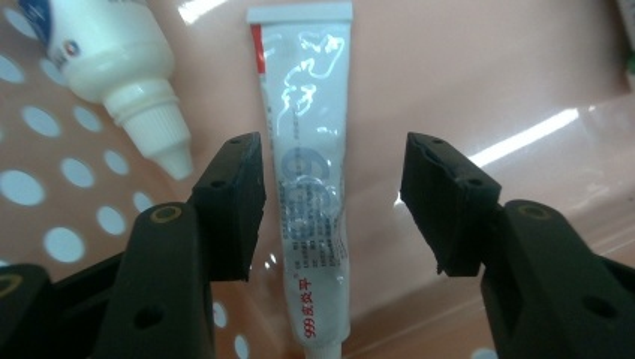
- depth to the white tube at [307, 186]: 4.1 inches
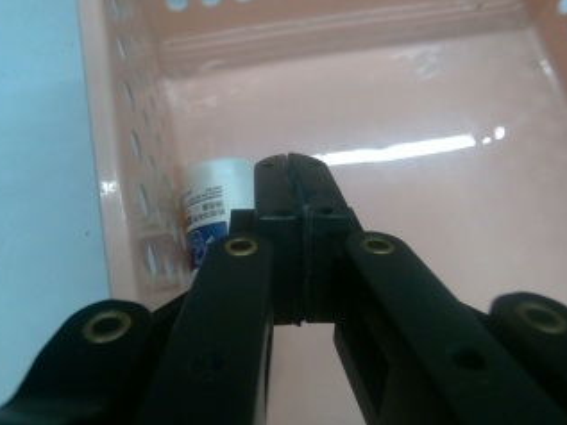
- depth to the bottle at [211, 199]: 5.4 inches
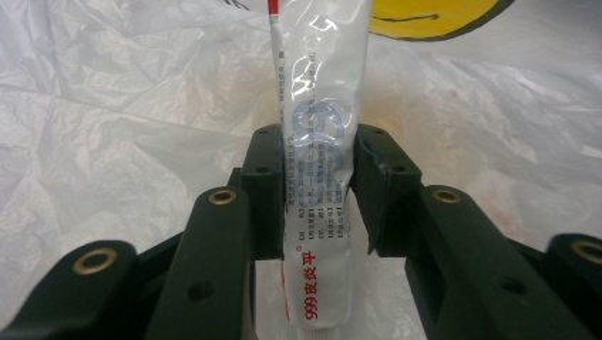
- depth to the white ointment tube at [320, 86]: 3.4 inches
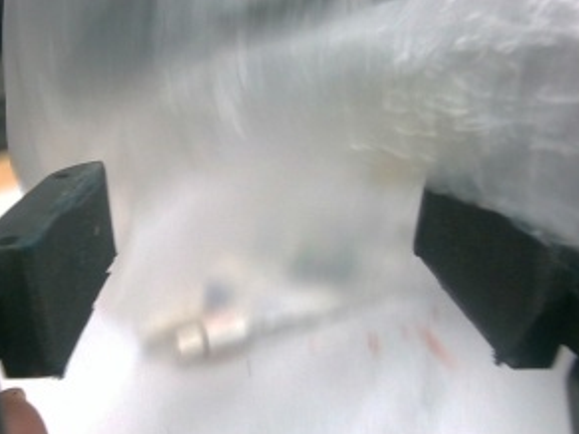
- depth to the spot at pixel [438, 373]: 11.8 inches
